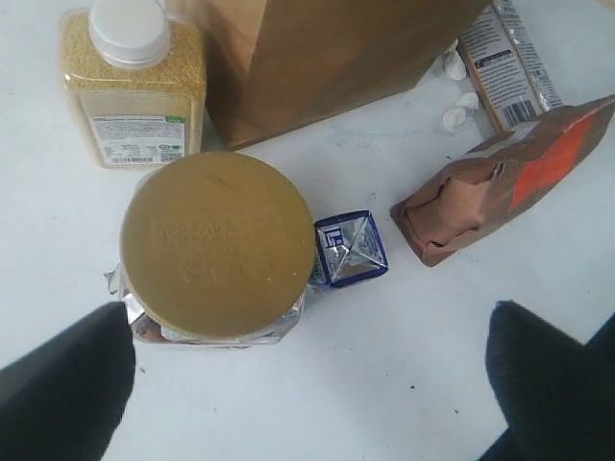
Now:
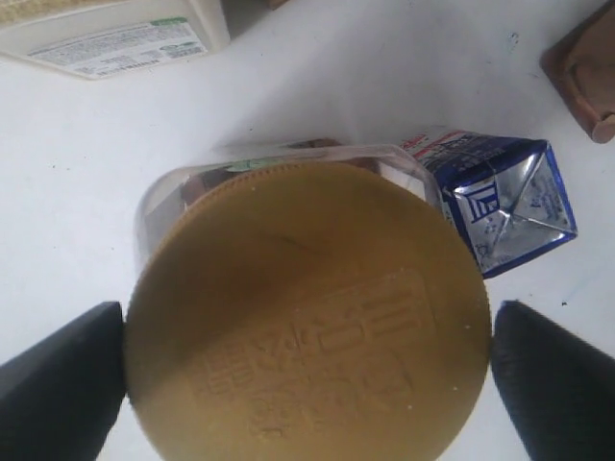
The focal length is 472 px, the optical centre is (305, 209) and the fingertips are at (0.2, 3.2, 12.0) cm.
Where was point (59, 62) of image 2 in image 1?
[101, 135]
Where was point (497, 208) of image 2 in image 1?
[341, 244]
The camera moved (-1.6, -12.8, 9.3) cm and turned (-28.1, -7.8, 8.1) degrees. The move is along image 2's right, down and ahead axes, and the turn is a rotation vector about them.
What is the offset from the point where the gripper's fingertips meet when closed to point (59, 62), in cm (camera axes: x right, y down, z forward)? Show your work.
Same point in image 1: (101, 135)
Lens distortion: small
Corrected for the turn = (101, 135) rotated by (28.1, 7.8, -8.1) degrees = (113, -99)
Shift in y = -99 - 62 = -161 px
Pixels from centre = -99 - 209 = -308 px
Depth = (focal length * move down - pixels from centre * move ahead) / shift = (472 * (-12.8) - (-308) * 9.3) / (-161) = (-6041.6 - (-2864.4)) / (-161) = -3177.2 / (-161) = 19.7 cm
Right of the camera = (x - centre x) * depth / focal length = (59 - 305) * 19.7 / 472 = -10.3 cm
Down from the camera = (y - centre y) * depth / focal length = (62 - 209) * 19.7 / 472 = -6.1 cm
Offset = (right, down, depth) - fingertips = (-10.3, -6.1, 19.7) - (0.2, 3.2, 12.0) = (-10.5, -9.3, 7.7) cm
Between the fingers? no
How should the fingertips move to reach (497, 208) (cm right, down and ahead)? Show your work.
Same point in image 1: (341, 244)
Lens distortion: small
Corrected for the turn = (341, 244) rotated by (28.1, 7.8, -8.1) degrees = (402, -13)
Shift in y = -13 - 208 = -221 px
Pixels from centre = -13 - 209 = -222 px
Depth = (focal length * move down - pixels from centre * move ahead) / shift = (472 * (-12.8) - (-222) * 9.3) / (-221) = (-6041.6 - (-2064.6)) / (-221) = -3977 / (-221) = 18.0 cm
Right of the camera = (x - centre x) * depth / focal length = (497 - 305) * 18.0 / 472 = 7.3 cm
Down from the camera = (y - centre y) * depth / focal length = (208 - 209) * 18.0 / 472 = 0.0 cm
Offset = (right, down, depth) - fingertips = (7.3, 0.0, 18.0) - (0.2, 3.2, 12.0) = (7.1, -3.2, 6.0) cm
Between the fingers? no
